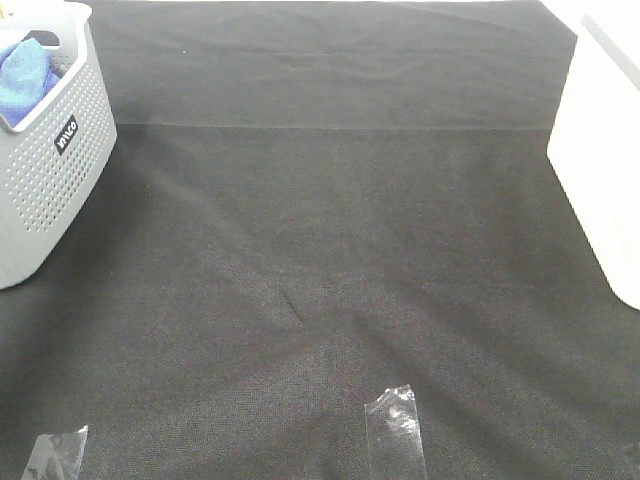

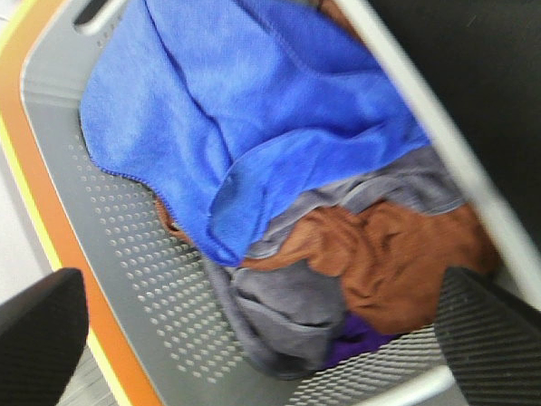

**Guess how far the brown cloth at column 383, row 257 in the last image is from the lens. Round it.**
The camera is 36 cm from the brown cloth at column 383, row 257 in the last image.

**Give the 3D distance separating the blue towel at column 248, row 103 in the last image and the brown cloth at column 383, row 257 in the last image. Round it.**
Roughly 16 cm in a straight line.

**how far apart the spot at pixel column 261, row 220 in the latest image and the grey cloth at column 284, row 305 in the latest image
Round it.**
I get 7 cm.

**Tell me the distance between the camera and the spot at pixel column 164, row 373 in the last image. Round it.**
Maybe 32 cm.

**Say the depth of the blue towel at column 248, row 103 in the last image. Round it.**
About 36 cm.

